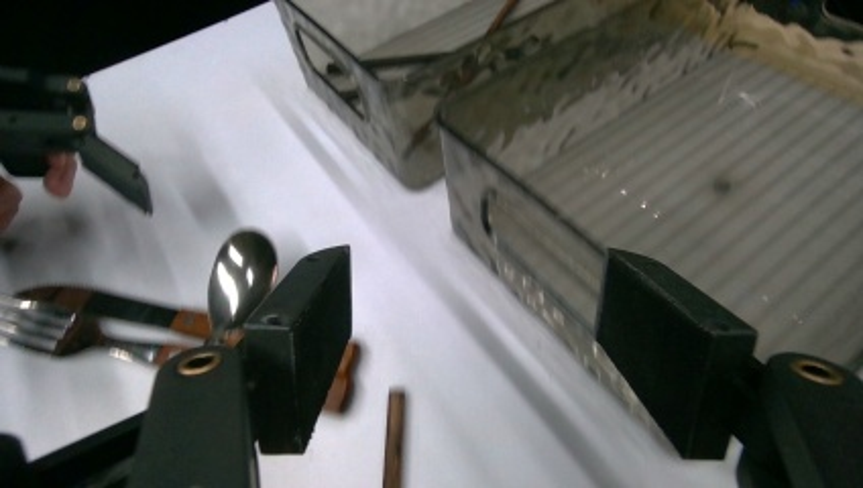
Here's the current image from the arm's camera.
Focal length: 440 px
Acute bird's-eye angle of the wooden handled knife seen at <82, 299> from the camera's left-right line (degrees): 16
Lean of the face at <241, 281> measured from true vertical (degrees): 58
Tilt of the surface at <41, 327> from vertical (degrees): 80
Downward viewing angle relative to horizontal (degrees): 54
